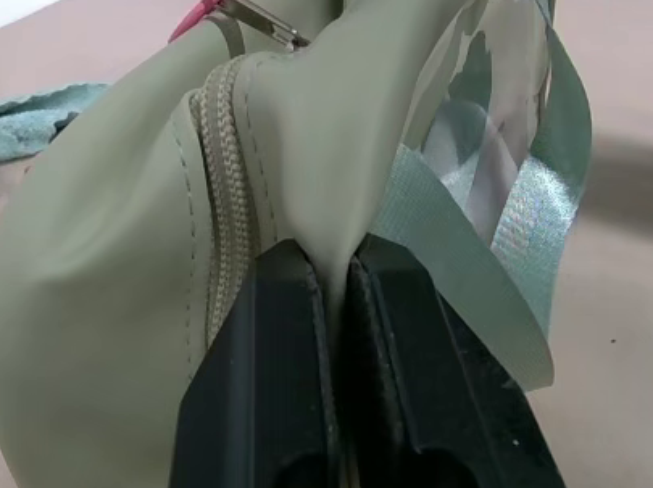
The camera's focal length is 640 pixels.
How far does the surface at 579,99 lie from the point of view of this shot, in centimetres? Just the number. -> 22.3
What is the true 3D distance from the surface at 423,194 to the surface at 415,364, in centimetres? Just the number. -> 5.7
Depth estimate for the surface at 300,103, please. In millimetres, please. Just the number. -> 100
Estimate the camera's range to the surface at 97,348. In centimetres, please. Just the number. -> 10.5
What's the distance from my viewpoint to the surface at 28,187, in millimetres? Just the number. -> 110
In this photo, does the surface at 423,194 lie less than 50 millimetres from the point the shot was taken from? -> No
